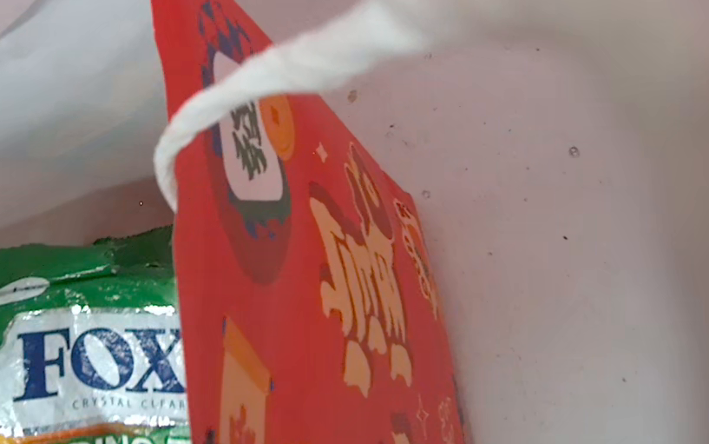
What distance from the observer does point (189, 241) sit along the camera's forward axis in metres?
0.10

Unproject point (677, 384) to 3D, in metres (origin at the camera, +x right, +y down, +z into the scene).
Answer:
(0.138, 0.066, 0.331)

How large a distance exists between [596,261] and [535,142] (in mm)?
65

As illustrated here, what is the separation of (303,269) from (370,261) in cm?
6.6

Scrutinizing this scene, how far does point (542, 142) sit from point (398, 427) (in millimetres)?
214

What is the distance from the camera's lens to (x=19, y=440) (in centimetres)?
17.3

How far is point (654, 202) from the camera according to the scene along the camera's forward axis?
34.6cm

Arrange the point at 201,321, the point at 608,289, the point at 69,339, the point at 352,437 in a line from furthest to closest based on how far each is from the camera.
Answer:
the point at 608,289 → the point at 69,339 → the point at 352,437 → the point at 201,321

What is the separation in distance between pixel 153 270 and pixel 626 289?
246 millimetres

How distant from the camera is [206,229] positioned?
0.11m

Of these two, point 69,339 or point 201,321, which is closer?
point 201,321

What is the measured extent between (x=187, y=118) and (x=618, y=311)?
28.3 cm

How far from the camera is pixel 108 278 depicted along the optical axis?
0.18 metres

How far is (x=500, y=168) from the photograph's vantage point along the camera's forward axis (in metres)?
0.37

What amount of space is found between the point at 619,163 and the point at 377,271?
189 millimetres

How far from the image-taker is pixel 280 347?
0.13m

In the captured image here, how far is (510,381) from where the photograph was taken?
344 mm

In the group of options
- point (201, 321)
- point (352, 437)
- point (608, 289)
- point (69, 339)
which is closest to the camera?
point (201, 321)

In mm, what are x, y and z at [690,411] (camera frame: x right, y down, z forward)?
(142, 76, 328)

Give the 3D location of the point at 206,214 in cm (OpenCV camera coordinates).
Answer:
(-2.9, -0.1, 10.9)

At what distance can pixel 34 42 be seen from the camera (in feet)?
0.44

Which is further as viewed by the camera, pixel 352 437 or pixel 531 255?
pixel 531 255
